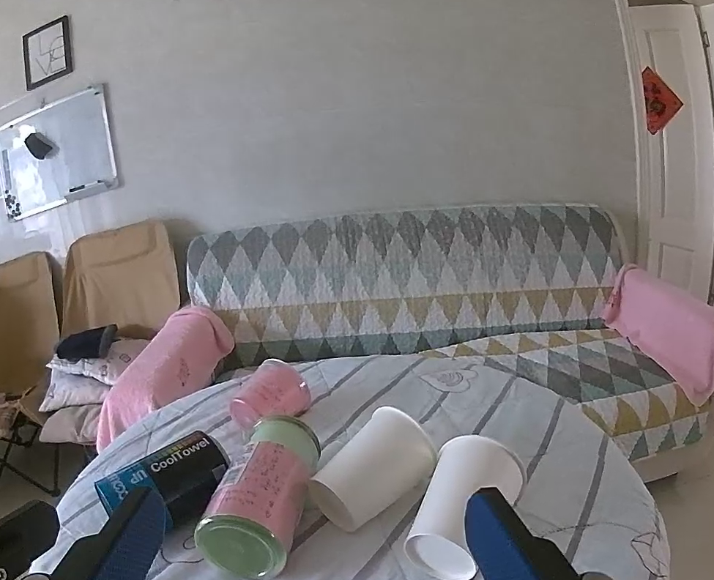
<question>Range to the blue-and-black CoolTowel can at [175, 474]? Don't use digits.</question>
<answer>Thirty-one centimetres</answer>
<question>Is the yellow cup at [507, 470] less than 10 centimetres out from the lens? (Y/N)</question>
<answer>Not in this picture</answer>
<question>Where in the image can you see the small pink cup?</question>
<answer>[270, 394]</answer>
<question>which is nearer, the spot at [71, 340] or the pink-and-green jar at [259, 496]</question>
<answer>The pink-and-green jar at [259, 496]</answer>
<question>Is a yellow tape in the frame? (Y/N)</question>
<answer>N</answer>
